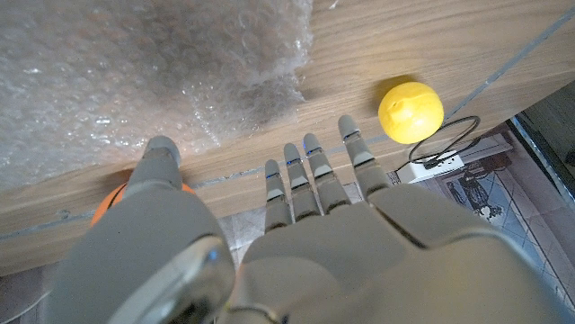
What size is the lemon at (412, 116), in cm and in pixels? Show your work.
True size ≈ 5.9 cm
Opposite edges: (397, 85), (423, 138)
Size in the image = √((423 - 397)² + (138 - 85)²) = 59 px
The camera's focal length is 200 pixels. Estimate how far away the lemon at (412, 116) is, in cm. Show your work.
Distance = focal length × true size / size in the image = 200 × 5.9 / 59 = 20.0 cm
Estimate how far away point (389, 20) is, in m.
0.15
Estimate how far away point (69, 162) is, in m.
0.20
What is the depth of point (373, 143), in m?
0.36
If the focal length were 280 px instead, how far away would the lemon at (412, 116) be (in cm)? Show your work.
Distance = focal length × true size / size in the image = 280 × 5.9 / 59 = 28.0 cm
